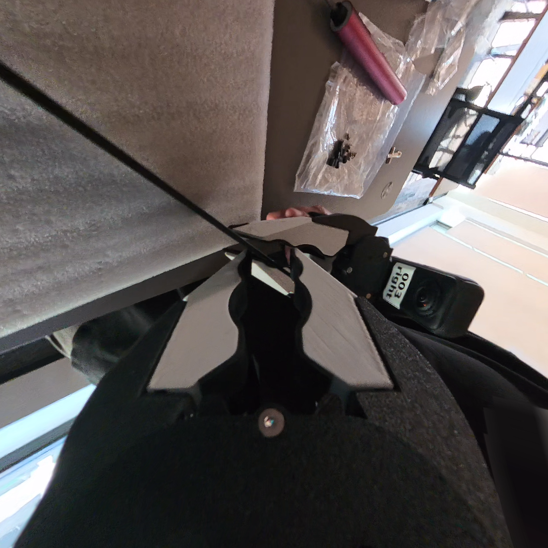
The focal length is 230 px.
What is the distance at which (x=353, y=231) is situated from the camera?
203mm

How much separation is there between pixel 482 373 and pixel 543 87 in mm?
4079

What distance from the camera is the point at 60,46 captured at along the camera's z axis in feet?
0.380

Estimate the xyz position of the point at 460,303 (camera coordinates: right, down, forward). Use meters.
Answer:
(0.125, 0.020, 0.154)

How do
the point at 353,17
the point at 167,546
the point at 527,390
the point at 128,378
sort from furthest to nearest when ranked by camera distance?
1. the point at 527,390
2. the point at 353,17
3. the point at 128,378
4. the point at 167,546

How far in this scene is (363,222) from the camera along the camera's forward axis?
205 mm

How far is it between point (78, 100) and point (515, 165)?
21.605 feet

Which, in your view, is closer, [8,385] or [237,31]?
[237,31]

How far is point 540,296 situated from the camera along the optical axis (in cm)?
285.8

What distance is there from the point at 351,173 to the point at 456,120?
2.044m

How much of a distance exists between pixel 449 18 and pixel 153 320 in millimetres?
523

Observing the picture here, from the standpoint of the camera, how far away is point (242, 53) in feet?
0.554

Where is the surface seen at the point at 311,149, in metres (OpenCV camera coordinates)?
(0.045, -0.147, 0.273)

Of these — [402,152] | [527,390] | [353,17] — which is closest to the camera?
[353,17]

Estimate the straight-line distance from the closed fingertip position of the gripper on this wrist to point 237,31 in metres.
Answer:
0.156

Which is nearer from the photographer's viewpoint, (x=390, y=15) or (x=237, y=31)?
(x=237, y=31)

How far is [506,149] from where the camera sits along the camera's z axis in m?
2.828

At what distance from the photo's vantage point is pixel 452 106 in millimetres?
1604

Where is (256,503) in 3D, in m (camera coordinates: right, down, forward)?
(-0.003, 0.040, 0.041)

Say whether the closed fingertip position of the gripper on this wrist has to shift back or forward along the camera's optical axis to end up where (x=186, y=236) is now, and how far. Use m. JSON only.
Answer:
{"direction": "forward", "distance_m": 0.076}

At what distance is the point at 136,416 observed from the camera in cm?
5.6

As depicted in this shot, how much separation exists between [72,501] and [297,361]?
0.058m

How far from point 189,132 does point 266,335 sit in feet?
0.733

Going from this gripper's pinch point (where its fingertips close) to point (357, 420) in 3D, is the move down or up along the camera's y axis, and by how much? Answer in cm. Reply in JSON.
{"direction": "down", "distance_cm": 4.8}

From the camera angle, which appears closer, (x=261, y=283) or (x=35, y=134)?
(x=35, y=134)

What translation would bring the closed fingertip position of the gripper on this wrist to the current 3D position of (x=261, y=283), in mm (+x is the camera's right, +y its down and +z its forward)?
(-18, 28, 187)

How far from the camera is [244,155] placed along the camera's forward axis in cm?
21.8
